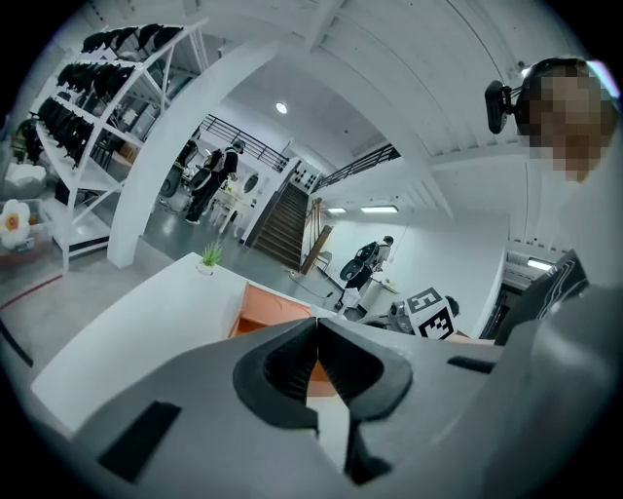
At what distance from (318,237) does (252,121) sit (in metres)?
6.169

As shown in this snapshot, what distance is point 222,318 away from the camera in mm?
317

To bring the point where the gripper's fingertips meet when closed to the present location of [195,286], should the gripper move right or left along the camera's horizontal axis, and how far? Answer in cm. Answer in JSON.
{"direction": "left", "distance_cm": 34.2}

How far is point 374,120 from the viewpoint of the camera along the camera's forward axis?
1.287 m

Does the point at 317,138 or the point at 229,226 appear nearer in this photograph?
the point at 229,226

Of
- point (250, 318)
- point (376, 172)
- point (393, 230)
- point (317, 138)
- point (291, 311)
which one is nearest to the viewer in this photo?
point (250, 318)

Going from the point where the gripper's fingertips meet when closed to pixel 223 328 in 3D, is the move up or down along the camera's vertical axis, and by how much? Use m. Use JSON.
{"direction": "down", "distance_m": 0.140}

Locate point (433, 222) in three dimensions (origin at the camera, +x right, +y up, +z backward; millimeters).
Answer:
(2349, 473, -2354)

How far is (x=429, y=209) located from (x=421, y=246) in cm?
85.4

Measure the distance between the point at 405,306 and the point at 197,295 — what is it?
47.6 centimetres

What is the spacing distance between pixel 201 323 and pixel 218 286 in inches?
6.63

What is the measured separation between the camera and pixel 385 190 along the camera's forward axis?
9.426 feet

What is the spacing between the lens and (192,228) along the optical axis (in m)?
2.025

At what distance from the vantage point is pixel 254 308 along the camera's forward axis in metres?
0.307

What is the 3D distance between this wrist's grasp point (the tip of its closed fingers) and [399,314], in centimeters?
17.8

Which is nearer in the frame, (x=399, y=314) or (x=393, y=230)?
(x=399, y=314)

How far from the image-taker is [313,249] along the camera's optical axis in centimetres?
330.3

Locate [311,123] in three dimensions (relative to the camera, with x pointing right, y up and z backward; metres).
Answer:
(-0.056, 5.189, -5.080)

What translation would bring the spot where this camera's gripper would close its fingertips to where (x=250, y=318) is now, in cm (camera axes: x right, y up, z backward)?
(-13.5, -9.3, -16.2)

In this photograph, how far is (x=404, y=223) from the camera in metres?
2.961

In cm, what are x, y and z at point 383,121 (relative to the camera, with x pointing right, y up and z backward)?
(80.1, 142.8, -126.6)

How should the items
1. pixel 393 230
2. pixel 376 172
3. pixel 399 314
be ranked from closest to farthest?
pixel 399 314
pixel 376 172
pixel 393 230

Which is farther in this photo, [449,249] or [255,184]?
[255,184]

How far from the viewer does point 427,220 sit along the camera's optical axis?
248.0 cm

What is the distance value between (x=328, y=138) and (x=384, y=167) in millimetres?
4333

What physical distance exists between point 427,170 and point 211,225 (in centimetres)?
376.1

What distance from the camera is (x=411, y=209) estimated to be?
9.632 feet
